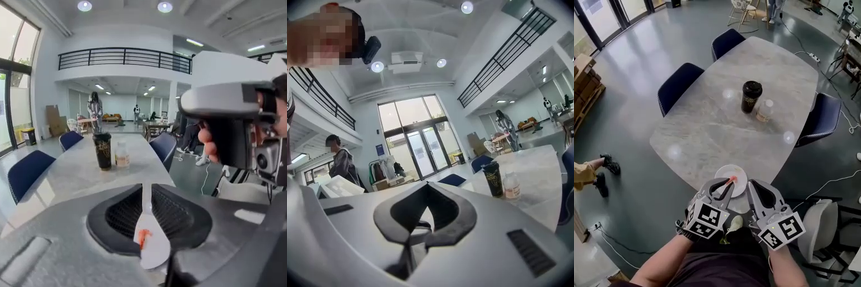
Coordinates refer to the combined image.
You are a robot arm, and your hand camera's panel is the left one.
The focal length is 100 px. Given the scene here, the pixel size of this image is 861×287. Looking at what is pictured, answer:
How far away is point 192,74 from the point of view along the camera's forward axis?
3.557 m

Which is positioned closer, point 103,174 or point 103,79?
point 103,174

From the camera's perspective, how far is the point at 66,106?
4.293 m

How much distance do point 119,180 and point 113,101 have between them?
26.559ft

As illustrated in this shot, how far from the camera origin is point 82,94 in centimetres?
615.6

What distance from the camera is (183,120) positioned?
336.1 cm

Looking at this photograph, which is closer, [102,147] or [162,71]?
[102,147]

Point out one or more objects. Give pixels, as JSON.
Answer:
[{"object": "shrimp", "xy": [142, 236]}, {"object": "plate", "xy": [157, 252]}]

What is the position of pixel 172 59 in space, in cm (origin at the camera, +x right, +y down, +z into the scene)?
(129.5, -387.3, 345.0)

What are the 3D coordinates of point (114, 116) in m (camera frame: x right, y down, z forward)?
(-2.407, -2.219, 7.706)

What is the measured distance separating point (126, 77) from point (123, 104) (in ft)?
11.499

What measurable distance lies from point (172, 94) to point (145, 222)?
4587mm

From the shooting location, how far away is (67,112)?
14.872 feet

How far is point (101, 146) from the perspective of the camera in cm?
43.4

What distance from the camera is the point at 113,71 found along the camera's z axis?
330.0 centimetres

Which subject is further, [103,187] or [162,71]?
[162,71]

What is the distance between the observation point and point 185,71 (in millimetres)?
3748

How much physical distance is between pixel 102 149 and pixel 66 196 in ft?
0.835
